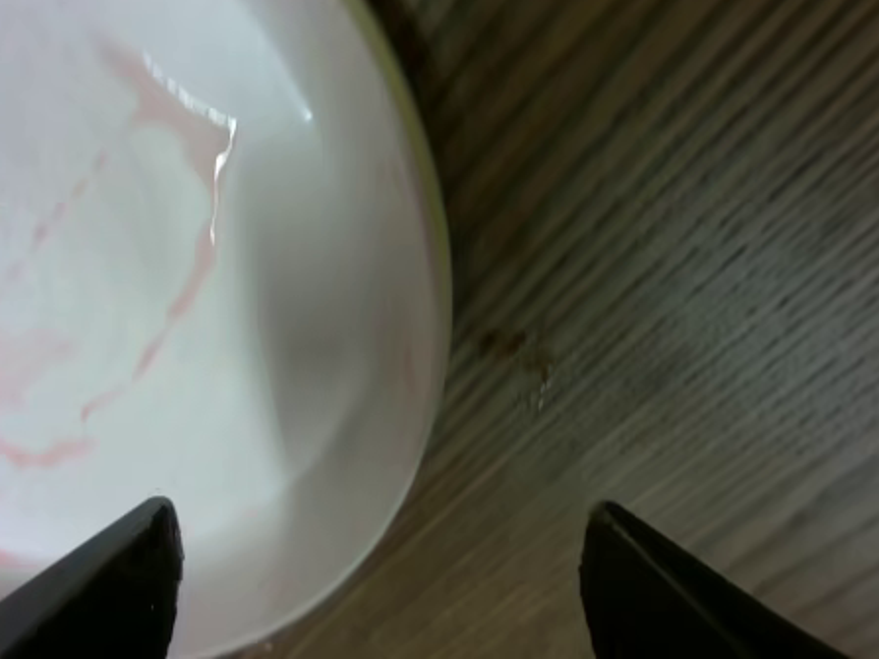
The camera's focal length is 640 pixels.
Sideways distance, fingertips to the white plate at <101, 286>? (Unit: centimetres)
5.6 cm to the left

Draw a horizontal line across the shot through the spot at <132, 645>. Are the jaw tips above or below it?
above

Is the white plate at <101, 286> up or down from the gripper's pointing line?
up

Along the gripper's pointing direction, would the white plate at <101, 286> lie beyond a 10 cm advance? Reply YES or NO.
NO

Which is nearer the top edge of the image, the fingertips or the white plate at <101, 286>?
the white plate at <101, 286>

